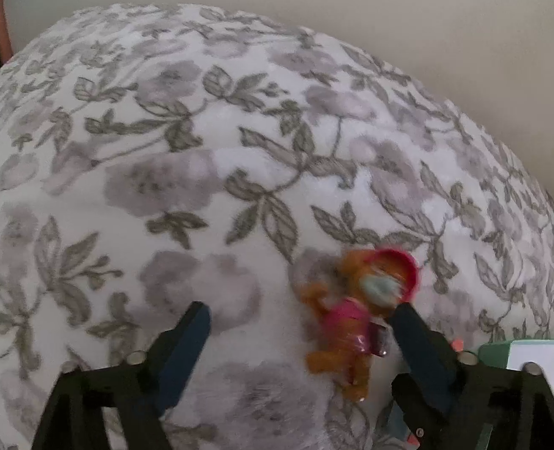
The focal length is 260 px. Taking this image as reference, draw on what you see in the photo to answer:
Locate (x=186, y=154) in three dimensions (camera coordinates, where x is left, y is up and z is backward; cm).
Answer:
(5.8, 4.5, -15.5)

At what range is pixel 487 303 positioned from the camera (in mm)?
152

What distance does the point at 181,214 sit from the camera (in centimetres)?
14.6

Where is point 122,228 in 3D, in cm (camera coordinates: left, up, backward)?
(9.2, -0.1, -13.6)

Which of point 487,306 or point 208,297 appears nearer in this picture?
point 208,297

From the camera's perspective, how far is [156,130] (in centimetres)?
16.9

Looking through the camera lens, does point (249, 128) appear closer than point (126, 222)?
No

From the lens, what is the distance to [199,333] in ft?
0.301

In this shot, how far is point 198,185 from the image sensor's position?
0.154 meters

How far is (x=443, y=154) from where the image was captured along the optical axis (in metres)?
0.210

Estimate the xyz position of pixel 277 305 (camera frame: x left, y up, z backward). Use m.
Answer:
(0.000, -0.043, -0.135)

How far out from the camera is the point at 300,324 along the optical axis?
13.2 centimetres

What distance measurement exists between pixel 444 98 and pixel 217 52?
282 millimetres

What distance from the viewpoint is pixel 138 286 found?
126 mm

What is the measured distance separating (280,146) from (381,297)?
0.120m

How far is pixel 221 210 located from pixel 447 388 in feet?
0.463

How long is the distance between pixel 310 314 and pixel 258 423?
68 millimetres

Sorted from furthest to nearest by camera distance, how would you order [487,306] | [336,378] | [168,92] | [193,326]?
1. [168,92]
2. [487,306]
3. [336,378]
4. [193,326]

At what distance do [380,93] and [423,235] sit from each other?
15.8 cm

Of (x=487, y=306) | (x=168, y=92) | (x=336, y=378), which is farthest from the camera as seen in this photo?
(x=168, y=92)

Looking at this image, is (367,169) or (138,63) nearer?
(367,169)

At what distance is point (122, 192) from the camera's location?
0.465 ft

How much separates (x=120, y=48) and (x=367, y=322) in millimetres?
360
